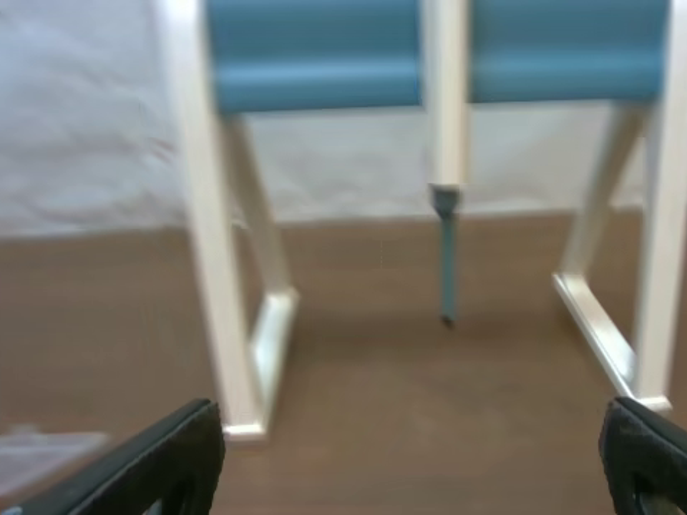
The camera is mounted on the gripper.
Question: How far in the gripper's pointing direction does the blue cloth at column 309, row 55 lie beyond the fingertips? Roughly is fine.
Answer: 22cm.

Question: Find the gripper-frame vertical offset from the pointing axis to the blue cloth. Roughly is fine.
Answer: Up 5cm.

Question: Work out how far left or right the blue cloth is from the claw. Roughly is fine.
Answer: Left 6cm.

